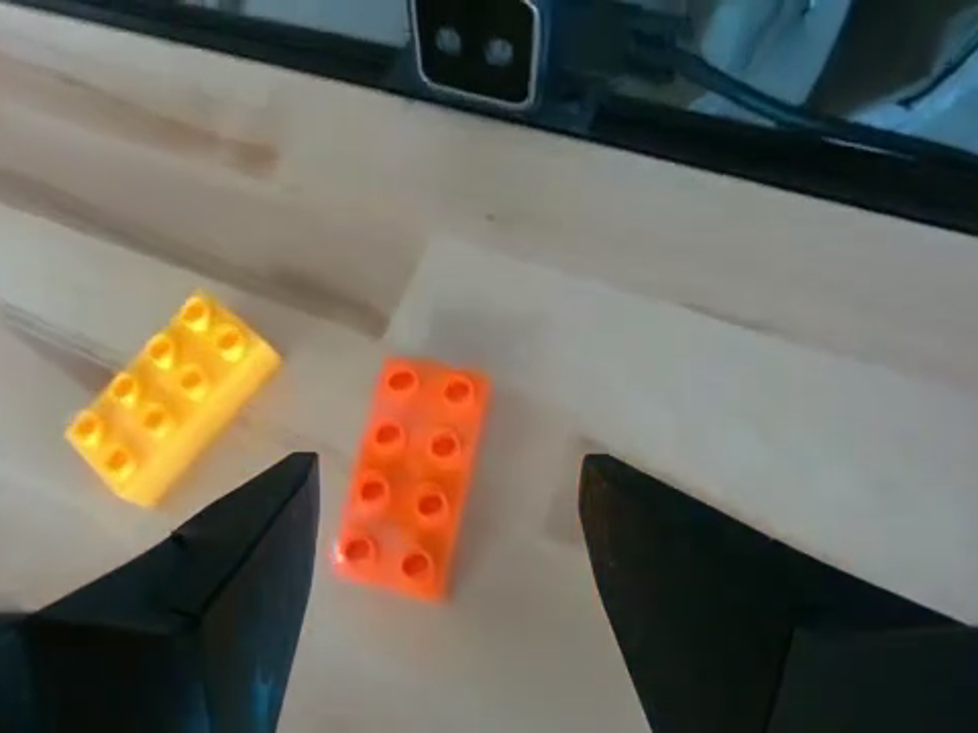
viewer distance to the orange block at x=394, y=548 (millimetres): 174
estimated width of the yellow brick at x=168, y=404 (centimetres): 3.5
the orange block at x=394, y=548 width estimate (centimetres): 3.1
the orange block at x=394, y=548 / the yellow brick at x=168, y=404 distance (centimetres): 8.4
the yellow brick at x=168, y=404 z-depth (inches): 8.0
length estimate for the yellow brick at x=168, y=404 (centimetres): 6.2
